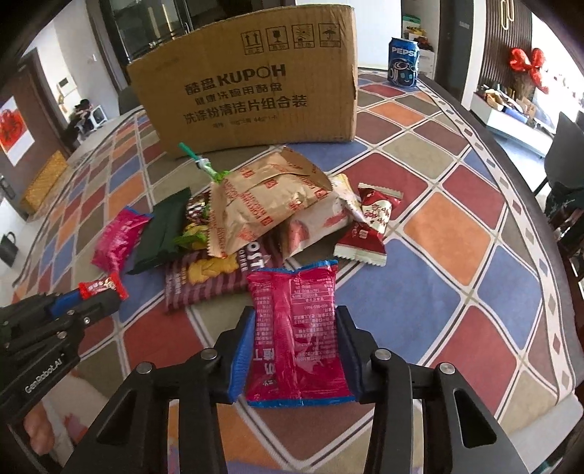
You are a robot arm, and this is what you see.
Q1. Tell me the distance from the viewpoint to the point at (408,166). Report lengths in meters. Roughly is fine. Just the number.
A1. 0.19

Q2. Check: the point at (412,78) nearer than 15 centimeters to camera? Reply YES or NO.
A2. NO

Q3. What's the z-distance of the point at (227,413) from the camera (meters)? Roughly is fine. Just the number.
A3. 0.10

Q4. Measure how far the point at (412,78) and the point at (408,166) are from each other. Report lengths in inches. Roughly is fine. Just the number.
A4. 12

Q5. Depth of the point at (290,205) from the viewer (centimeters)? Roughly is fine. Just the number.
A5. 13

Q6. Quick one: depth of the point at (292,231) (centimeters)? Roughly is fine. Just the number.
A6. 14

